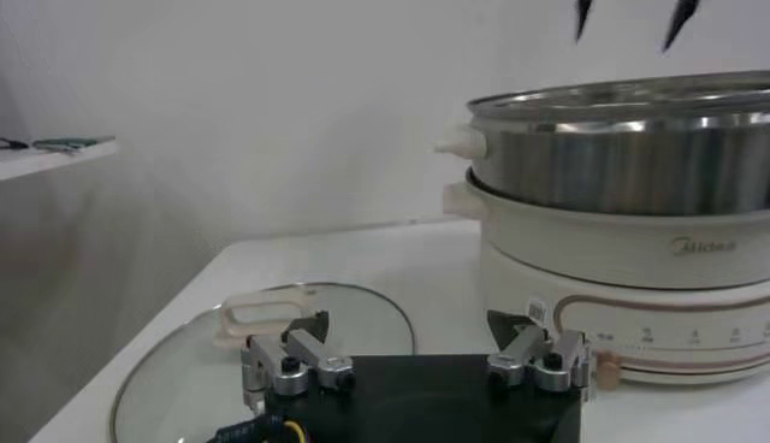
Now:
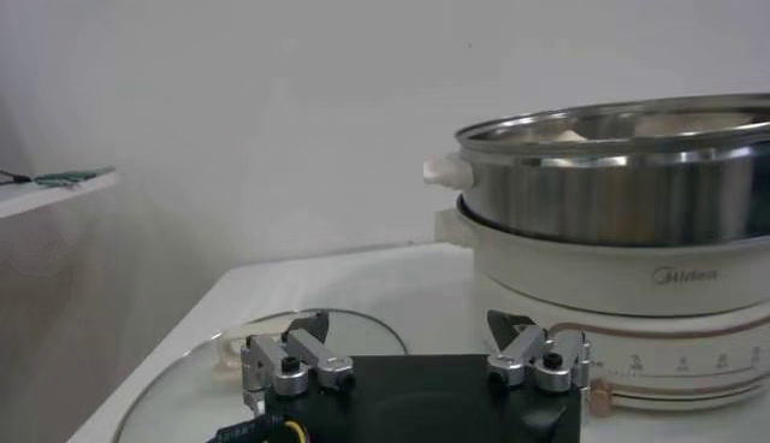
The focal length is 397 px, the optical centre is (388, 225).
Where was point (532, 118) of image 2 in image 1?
[546, 94]
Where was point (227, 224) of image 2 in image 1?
[229, 198]
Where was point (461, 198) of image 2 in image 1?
[470, 171]
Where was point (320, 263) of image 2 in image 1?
[322, 239]
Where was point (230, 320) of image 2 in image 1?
[232, 291]
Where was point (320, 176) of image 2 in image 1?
[324, 151]
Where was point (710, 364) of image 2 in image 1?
[722, 338]
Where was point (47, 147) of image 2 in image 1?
[46, 114]
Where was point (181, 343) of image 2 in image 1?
[180, 313]
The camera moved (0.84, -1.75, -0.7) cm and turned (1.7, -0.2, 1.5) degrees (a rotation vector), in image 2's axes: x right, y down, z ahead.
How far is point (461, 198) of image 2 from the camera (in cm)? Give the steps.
Match in image 1: (470, 171)
Lens distortion: small
Corrected for the turn = (470, 171) rotated by (-1.7, 0.2, -1.5) degrees = (470, 181)
Disparity in y = 181 - 198 = -17 px
Pixels from centre = 181 - 225 = -44 px
Depth = (focal length · move down - pixels from centre · move ahead) / disparity = (397 · (-1.75) - (-44) · (-0.7)) / (-17) = (-694.75 - 30.8) / (-17) = -725.55 / (-17) = 42.7 cm
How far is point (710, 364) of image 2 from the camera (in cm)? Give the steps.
Match in image 1: (722, 338)
Lens distortion: small
Corrected for the turn = (722, 338) rotated by (-1.7, 0.2, -1.5) degrees = (730, 342)
Disparity in y = 342 - 364 = -22 px
Pixels from centre = 342 - 225 = 117 px
Depth = (focal length · move down - pixels from centre · move ahead) / disparity = (397 · (-1.75) - 117 · (-0.7)) / (-22) = (-694.75 - (-81.9)) / (-22) = -612.85 / (-22) = 27.9 cm
